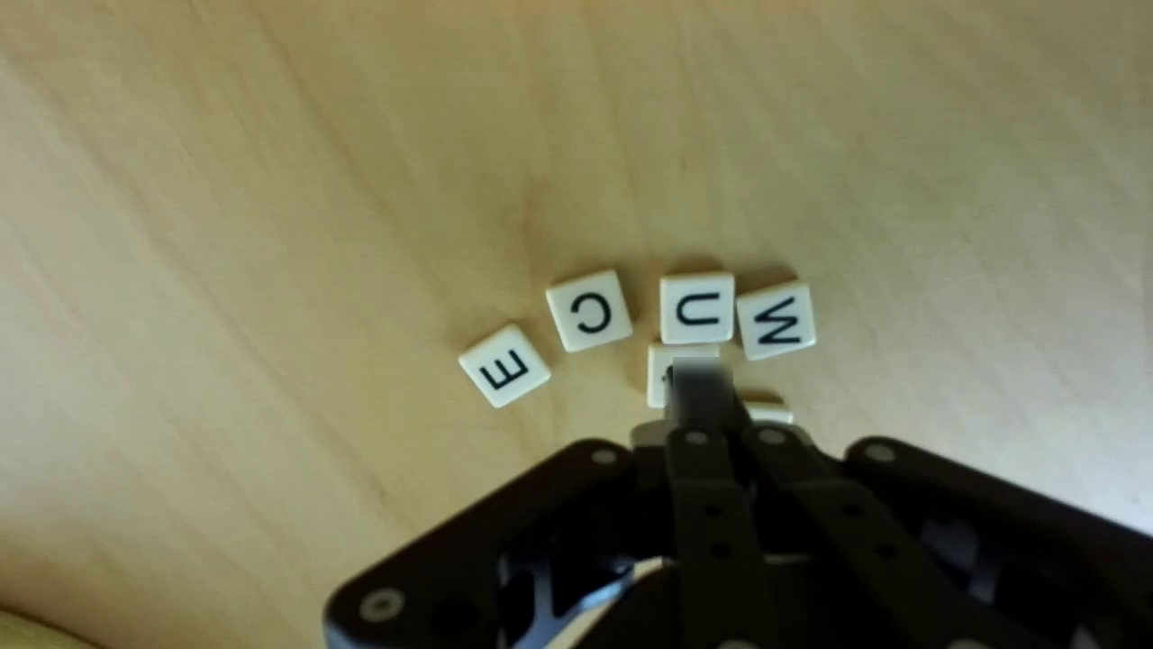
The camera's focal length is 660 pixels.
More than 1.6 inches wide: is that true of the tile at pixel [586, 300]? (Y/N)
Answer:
N
